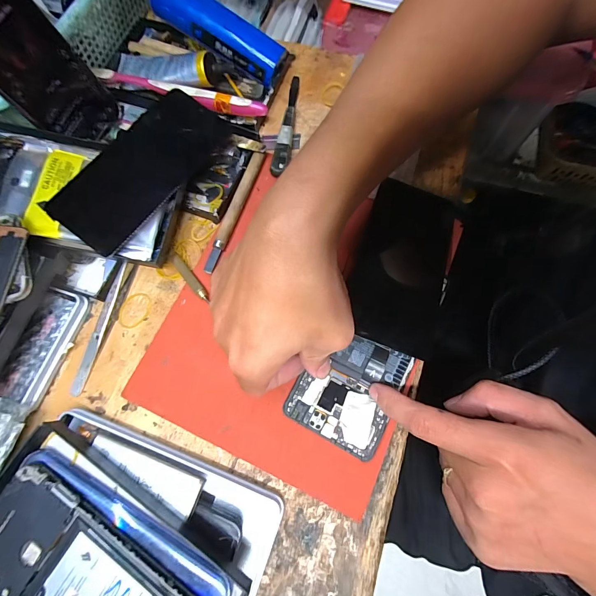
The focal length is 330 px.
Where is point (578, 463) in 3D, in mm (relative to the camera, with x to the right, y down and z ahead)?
(153, 90, 180)

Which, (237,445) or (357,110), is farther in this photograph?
(237,445)

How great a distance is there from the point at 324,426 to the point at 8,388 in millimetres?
244

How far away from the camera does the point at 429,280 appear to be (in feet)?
1.499

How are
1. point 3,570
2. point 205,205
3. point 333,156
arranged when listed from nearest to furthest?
point 333,156 → point 3,570 → point 205,205

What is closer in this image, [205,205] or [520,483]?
[520,483]

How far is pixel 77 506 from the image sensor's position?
0.681 ft

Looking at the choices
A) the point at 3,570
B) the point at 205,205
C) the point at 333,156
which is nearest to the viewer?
the point at 333,156

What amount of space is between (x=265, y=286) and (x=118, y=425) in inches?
7.04

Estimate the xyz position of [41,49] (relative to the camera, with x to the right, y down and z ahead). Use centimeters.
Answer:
(-20.8, -20.1, 26.7)

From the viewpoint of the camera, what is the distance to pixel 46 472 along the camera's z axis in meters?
0.215

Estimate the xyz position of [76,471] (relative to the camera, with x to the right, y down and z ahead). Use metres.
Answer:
(-0.150, 0.117, 0.223)

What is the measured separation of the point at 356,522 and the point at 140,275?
0.263 m

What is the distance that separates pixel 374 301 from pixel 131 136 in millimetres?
345

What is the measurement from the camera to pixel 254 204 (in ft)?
1.013

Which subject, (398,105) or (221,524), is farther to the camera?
(221,524)

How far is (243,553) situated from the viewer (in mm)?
229

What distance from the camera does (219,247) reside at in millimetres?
288

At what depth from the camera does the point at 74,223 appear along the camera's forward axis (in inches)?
10.38

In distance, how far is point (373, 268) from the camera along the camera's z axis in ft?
1.550

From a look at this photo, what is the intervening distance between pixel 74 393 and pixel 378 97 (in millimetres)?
302

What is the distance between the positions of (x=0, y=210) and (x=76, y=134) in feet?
0.331

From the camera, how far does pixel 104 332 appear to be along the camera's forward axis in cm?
28.1
